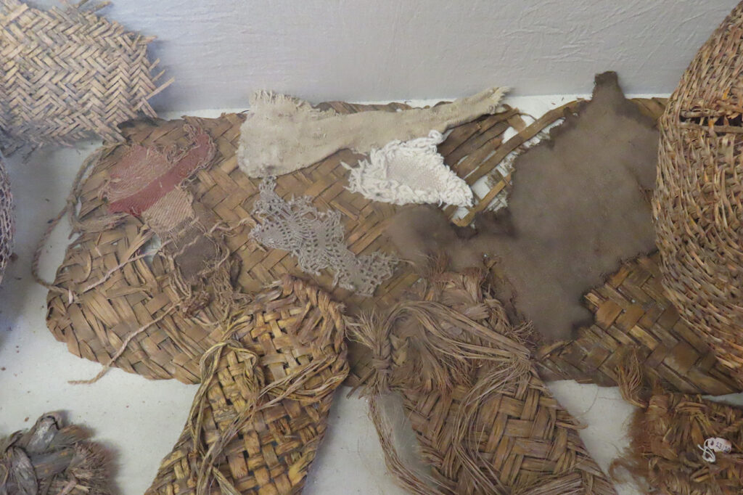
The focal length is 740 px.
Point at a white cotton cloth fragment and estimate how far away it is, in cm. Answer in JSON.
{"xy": [410, 175], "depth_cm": 60.9}
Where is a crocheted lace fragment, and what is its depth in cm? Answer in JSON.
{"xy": [315, 241], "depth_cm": 58.2}
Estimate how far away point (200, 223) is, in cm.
58.5
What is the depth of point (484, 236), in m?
0.583
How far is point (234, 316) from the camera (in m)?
0.548
